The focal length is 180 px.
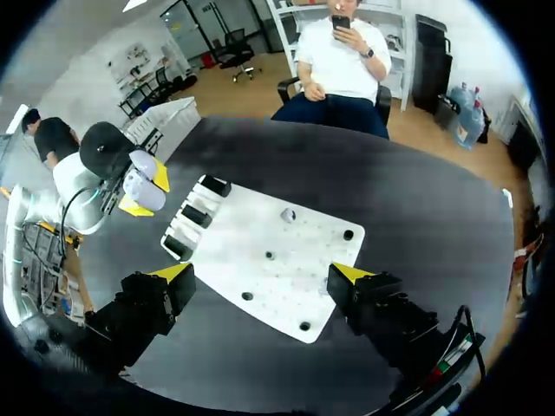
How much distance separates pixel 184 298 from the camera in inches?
3.23

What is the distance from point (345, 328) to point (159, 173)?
0.871ft

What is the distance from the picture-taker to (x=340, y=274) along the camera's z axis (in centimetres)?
9.2

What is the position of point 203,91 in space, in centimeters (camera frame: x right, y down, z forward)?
(-112.8, -195.1, 266.9)

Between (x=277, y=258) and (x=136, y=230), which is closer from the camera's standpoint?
(x=277, y=258)

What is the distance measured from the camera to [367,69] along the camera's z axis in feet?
2.109

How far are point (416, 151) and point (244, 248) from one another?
33.8 cm

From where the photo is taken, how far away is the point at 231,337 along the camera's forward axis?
0.629ft

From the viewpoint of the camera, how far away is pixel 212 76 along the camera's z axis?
303.8cm

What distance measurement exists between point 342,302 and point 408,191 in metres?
0.227

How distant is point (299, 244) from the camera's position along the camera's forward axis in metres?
0.226

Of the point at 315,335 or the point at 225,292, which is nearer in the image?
the point at 315,335

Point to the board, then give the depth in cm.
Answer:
(270,251), 22.2 cm

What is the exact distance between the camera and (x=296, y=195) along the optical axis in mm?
271

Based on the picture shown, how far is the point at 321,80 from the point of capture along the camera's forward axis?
2.420ft

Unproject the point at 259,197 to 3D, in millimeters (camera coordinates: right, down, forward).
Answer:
(-12, -8, 280)

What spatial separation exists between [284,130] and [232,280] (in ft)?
0.961

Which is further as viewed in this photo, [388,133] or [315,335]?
[388,133]
